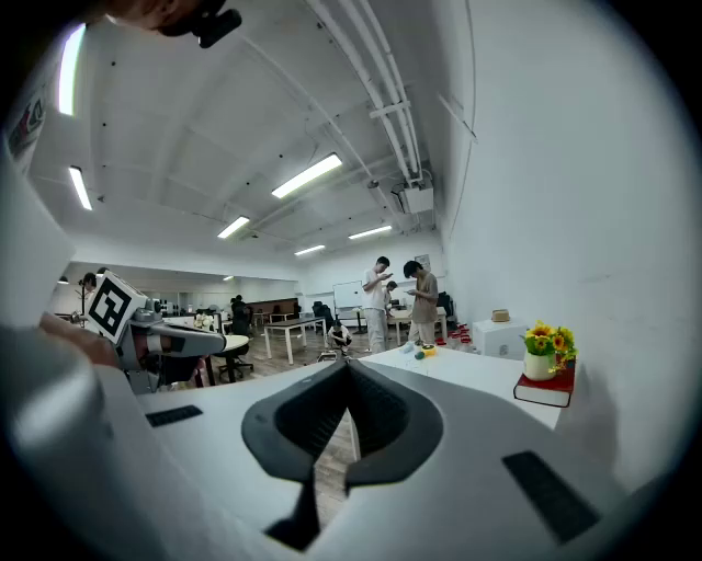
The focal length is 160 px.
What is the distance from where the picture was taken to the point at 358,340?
439.3cm

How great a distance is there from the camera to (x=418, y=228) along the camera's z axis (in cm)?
561.8

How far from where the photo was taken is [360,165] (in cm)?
311.2

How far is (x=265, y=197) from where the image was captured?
3.725m

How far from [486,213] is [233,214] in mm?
5632

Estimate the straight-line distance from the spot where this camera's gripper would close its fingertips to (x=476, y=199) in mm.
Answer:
1903

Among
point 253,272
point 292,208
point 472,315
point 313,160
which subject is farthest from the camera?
point 253,272

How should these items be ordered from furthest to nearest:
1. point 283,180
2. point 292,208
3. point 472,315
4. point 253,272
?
point 253,272, point 292,208, point 283,180, point 472,315

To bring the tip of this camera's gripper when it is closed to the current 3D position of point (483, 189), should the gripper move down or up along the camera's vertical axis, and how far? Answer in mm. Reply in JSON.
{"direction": "up", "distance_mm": 802}

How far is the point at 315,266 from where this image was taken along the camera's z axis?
266.19 inches

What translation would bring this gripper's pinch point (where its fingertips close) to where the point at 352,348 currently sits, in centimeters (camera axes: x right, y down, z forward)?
(9.3, 161.4, 362.6)

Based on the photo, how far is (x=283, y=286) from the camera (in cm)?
653.7

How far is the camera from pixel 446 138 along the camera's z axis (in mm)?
1469

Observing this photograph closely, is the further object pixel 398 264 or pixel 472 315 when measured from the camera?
pixel 398 264

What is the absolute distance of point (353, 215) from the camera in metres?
5.001

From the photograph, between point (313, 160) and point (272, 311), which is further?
point (272, 311)

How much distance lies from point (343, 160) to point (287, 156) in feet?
3.634

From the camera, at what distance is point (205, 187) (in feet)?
9.387

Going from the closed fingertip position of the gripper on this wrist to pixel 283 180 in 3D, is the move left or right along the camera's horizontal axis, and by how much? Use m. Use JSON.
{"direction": "left", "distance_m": 1.465}

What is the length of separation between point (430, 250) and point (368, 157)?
152.10 inches

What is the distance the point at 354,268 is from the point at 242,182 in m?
4.571

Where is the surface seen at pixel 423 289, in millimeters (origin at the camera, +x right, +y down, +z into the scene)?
(1065, 160, 2229)

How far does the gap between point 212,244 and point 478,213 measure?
693.3 cm

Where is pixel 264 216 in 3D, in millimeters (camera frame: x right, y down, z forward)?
(-2529, -1876, 4503)

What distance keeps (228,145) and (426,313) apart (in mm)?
4295

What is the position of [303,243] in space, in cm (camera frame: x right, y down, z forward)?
(-187.8, -143.4, 659.0)
